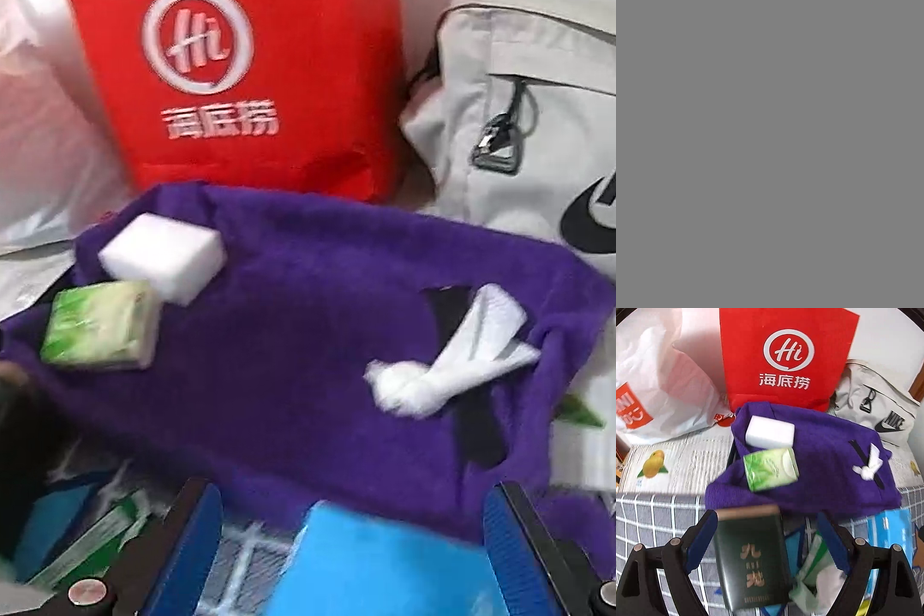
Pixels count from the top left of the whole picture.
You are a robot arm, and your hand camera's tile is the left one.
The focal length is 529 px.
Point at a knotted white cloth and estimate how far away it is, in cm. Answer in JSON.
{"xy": [453, 361], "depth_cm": 26.8}
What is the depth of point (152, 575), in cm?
7.9
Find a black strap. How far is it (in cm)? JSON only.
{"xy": [471, 405], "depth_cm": 26.7}
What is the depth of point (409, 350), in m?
0.302
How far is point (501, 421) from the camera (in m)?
0.257
